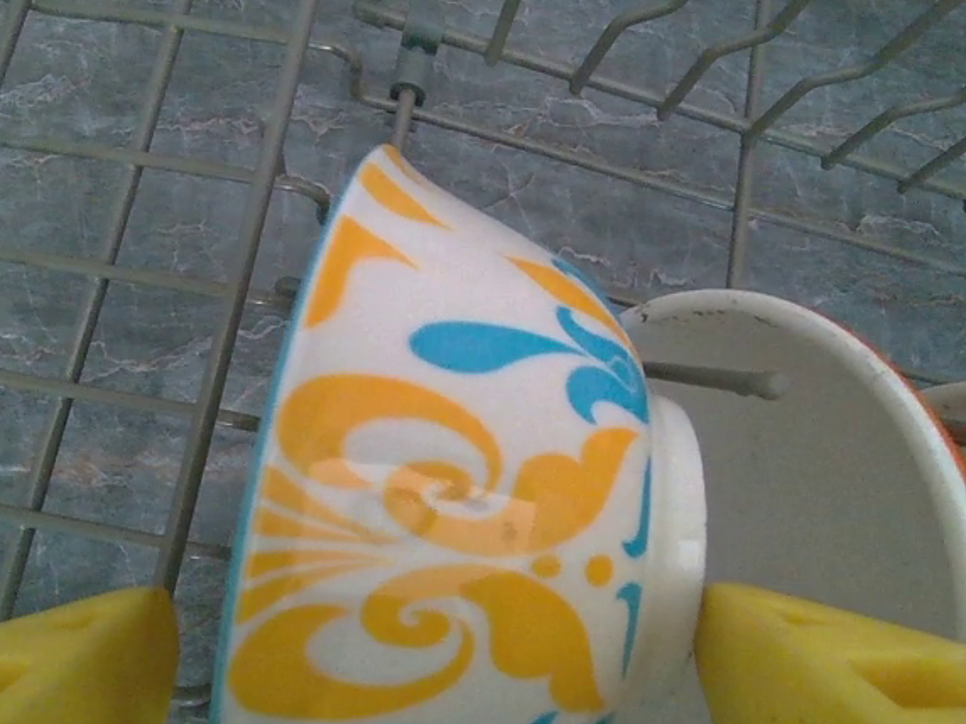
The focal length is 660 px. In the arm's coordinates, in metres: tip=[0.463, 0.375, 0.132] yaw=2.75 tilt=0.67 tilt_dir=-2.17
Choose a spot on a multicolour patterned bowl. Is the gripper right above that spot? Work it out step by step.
Multicolour patterned bowl: pixel (470, 561)
Where the gripper would land: (436, 617)
Offset right in the picture ≈ -0.001 m
Offset up in the picture ≈ 0.009 m
Picture right, in the arm's axes = (cos(yaw), sin(yaw)) = (cos(2.75), sin(2.75)) = (-0.924, 0.382)
Picture up, in the arm's axes = (-sin(yaw), cos(yaw)) = (-0.382, -0.924)
Move = offset right · picture right + offset up · picture up = -0.001 · (-0.924, 0.382) + 0.009 · (-0.382, -0.924) = (-0.003, -0.009) m
Target = tip + move = (0.463, 0.375) + (-0.003, -0.009) = (0.460, 0.366) m
Distance to move = √((-0.003)² + (-0.009)²) = 0.009 m
Lined up (within 0.02 m)? 0.009 < 0.02, so yes
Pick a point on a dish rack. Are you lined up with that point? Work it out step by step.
Dish rack: pixel (632, 129)
Where the gripper would land: (436, 617)
Offset right in the picture ≈ 0.091 m
Offset up in the picture ≈ 0.151 m
Picture right, in the arm's axes = (cos(yaw), sin(yaw)) = (cos(2.75), sin(2.75)) = (-0.924, 0.382)
Picture up, in the arm's axes = (-sin(yaw), cos(yaw)) = (-0.382, -0.924)
Move = offset right · picture right + offset up · picture up = 0.091 · (-0.924, 0.382) + 0.151 · (-0.382, -0.924) = (-0.142, -0.105) m
Target = tip + move = (0.463, 0.375) + (-0.142, -0.105) = (0.321, 0.270) m
Distance to move = √((-0.142)² + (-0.105)²) = 0.177 m
Lined up (within 0.02 m)? 0.177 ≥ 0.02, so no
